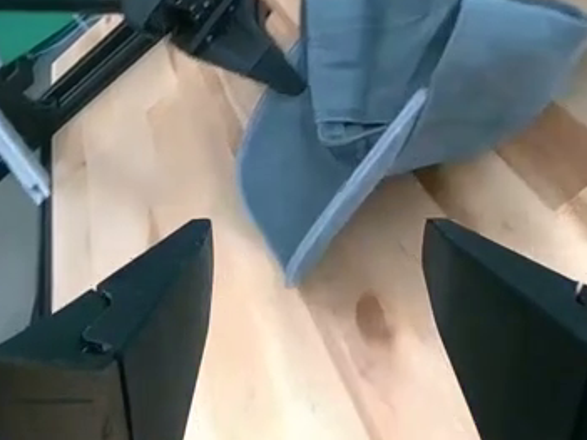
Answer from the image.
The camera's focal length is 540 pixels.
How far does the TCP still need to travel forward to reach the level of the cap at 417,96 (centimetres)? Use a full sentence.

The forward offset of the cap at 417,96 from the gripper's fingertips along the tool axis is 16.3 centimetres.

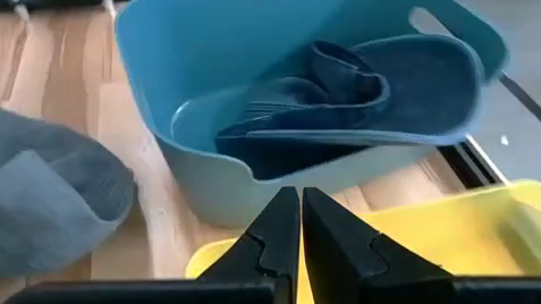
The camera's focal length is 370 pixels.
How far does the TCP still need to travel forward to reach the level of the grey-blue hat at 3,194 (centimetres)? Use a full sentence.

The forward offset of the grey-blue hat at 3,194 from the gripper's fingertips along the tool axis is 7.9 centimetres.

